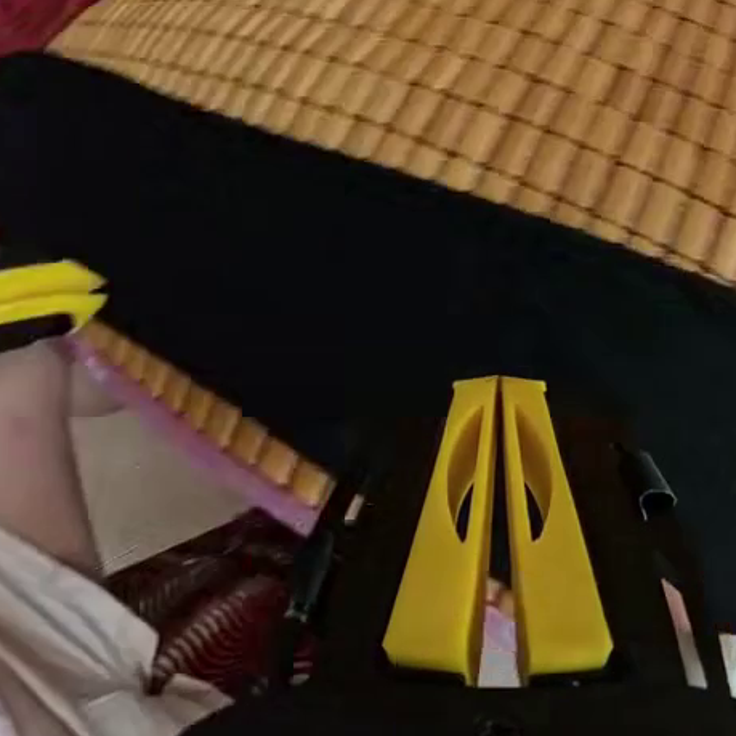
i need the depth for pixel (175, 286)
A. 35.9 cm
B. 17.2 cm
A
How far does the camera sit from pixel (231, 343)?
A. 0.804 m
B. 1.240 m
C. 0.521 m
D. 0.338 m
D
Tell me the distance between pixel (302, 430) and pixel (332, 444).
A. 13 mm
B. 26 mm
B
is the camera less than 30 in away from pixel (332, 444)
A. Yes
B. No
A
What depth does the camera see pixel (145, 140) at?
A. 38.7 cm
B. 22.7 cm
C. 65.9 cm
A
